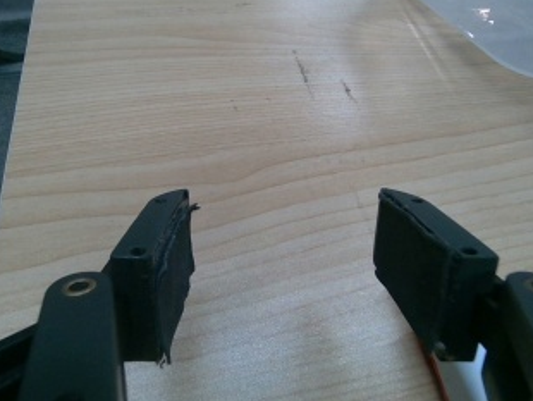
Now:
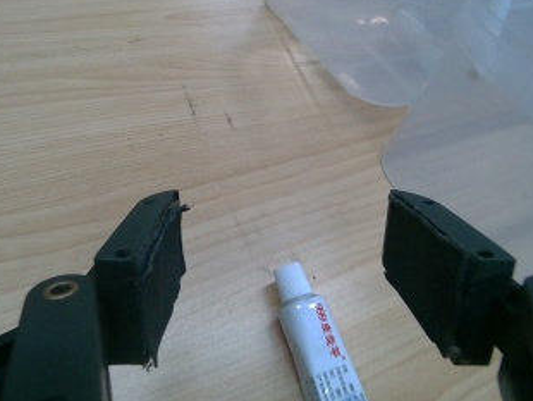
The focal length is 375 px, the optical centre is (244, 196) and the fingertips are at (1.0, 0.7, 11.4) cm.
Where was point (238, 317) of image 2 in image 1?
[362, 321]
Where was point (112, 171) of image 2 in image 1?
[212, 132]
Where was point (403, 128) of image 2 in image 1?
out of view
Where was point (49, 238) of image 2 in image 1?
[138, 197]
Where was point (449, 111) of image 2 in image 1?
out of view
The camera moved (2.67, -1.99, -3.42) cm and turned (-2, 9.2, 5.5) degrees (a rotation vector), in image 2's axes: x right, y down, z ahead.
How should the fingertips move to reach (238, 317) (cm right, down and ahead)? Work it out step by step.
In image 1: (362, 321)
Lens distortion: small
Without the rotation = (362, 321) rotated by (2, -9.2, -5.5) degrees = (308, 294)
Disparity in x = 308 − 238 = 70 px
Pixels from centre = 308 − 244 = 64 px
Depth = (focal length × move right − pixels from centre × move ahead) / disparity = (375 × 2.67 − 64 × (-3.42)) / 70 = (1001.25 − (-218.88)) / 70 = 1220.13 / 70 = 17.4 cm
Right of the camera = (x − centre x) × depth / focal length = (238 − 244) × 17.4 / 375 = -0.3 cm
Down from the camera = (y − centre y) × depth / focal length = (317 − 196) × 17.4 / 375 = 5.6 cm
Offset = (right, down, depth) − fingertips = (-0.3, 5.6, 17.4) − (1.0, 0.7, 11.4) = (-1.3, 4.9, 6.0) cm
Between the fingers? no
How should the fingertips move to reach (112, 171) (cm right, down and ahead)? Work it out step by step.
In image 1: (212, 132)
Lens distortion: small
Without the rotation = (212, 132) rotated by (2, -9.2, -5.5) degrees = (143, 123)
Disparity in y = 123 − 171 = -48 px
Pixels from centre = 123 − 196 = -73 px
Depth = (focal length × move down − pixels from centre × move ahead) / disparity = (375 × (-1.99) − (-73) × (-3.42)) / (-48) = (-746.25 − 249.66) / (-48) = -995.91 / (-48) = 20.7 cm
Right of the camera = (x − centre x) × depth / focal length = (112 − 244) × 20.7 / 375 = -7.3 cm
Down from the camera = (y − centre y) × depth / focal length = (171 − 196) × 20.7 / 375 = -1.4 cm
Offset = (right, down, depth) − fingertips = (-7.3, -1.4, 20.7) − (1.0, 0.7, 11.4) = (-8.3, -2.1, 9.3) cm
Between the fingers? no
